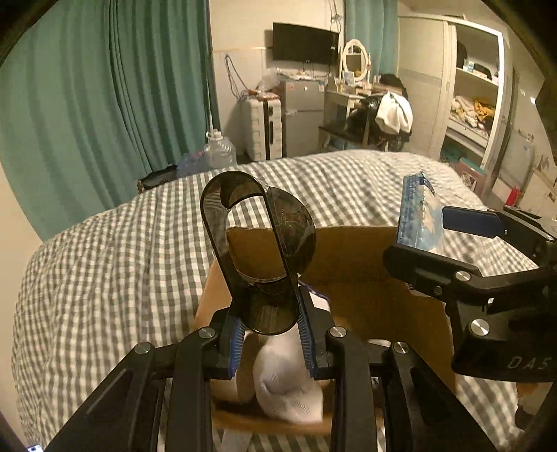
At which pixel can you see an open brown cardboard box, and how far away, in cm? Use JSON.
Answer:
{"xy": [352, 296], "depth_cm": 25.7}

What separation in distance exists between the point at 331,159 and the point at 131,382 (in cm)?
53.3

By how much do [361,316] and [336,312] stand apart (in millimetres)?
32

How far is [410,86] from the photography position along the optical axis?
173.1 centimetres

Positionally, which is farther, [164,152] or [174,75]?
[164,152]

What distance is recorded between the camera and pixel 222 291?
0.189 m

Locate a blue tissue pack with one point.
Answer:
(420, 216)

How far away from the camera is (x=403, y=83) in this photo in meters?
1.800

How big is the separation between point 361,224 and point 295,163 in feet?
0.742

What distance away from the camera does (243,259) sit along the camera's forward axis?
0.248m

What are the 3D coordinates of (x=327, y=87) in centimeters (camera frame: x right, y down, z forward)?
(58.2, -155.9, 176.9)

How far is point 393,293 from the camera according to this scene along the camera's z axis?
0.242 metres

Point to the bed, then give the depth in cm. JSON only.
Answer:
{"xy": [104, 264], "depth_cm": 29.1}

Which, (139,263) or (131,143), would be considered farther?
(131,143)

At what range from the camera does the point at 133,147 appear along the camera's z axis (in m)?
1.574

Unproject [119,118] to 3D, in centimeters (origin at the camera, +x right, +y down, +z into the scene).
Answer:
(-133.1, -104.1, 130.4)

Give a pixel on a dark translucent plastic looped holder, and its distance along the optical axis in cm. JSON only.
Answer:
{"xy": [259, 250], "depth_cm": 23.8}

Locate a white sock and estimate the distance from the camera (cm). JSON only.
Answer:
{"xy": [285, 379], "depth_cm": 12.9}

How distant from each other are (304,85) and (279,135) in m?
0.540

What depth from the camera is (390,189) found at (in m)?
0.404

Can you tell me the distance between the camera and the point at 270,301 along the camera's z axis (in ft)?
0.354
